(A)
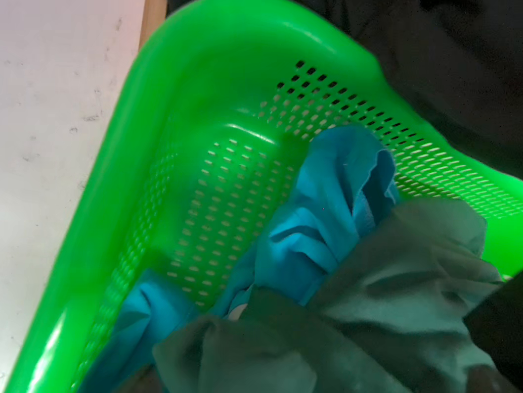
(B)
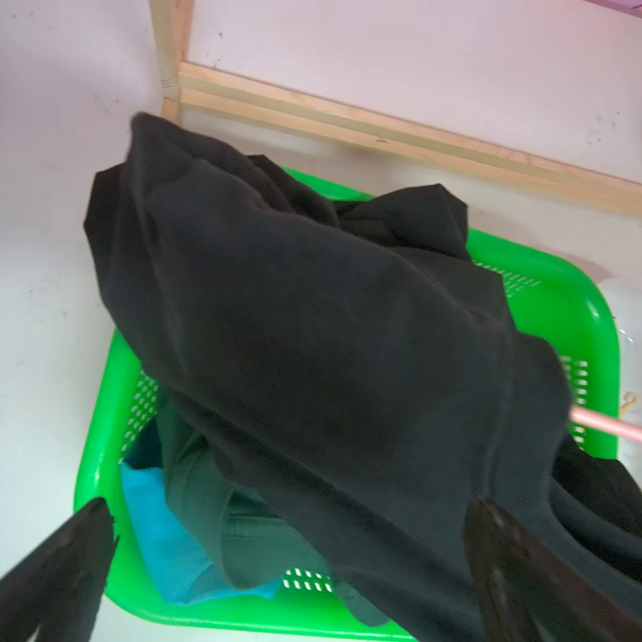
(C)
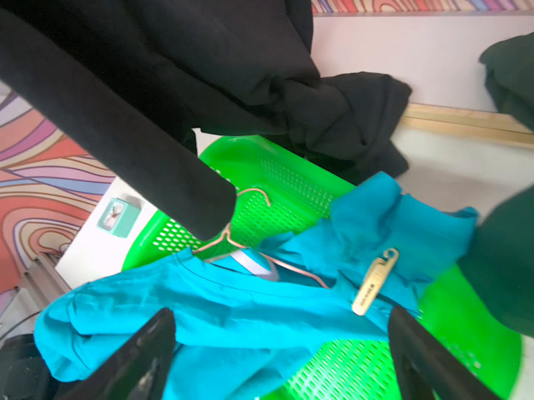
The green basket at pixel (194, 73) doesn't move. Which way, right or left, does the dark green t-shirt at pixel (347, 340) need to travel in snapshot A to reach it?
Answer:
Left.
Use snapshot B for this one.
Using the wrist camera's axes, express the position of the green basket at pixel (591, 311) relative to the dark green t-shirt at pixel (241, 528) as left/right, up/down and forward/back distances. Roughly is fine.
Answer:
Right 28 cm; up 10 cm; forward 12 cm.
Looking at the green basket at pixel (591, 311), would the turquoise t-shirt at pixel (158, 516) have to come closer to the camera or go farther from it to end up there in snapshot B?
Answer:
Farther.
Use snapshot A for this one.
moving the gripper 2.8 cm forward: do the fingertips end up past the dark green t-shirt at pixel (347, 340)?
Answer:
No.
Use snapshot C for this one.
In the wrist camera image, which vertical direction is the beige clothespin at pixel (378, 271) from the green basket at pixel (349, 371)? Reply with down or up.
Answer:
Up.
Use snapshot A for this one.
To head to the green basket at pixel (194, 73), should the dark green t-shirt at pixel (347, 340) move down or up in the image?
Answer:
Up.
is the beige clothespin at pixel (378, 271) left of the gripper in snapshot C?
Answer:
No.
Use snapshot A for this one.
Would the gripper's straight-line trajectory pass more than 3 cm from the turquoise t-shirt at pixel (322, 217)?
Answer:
No.
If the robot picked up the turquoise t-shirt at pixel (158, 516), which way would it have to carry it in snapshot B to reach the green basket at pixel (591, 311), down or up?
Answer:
Up.
